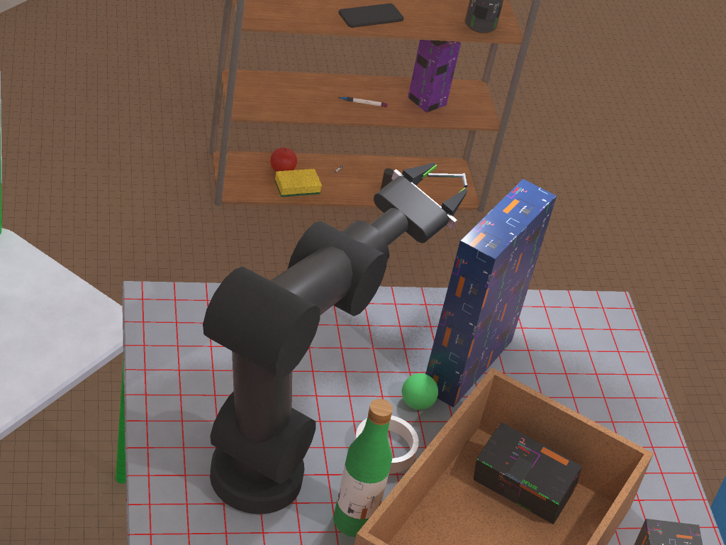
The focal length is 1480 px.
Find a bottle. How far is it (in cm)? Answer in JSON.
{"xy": [365, 471], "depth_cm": 194.3}
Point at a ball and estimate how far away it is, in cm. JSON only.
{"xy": [420, 391], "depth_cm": 219.3}
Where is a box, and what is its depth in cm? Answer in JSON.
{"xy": [488, 289], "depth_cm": 208.8}
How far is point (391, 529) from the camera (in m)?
2.00
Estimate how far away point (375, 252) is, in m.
2.08
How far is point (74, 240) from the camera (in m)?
3.71
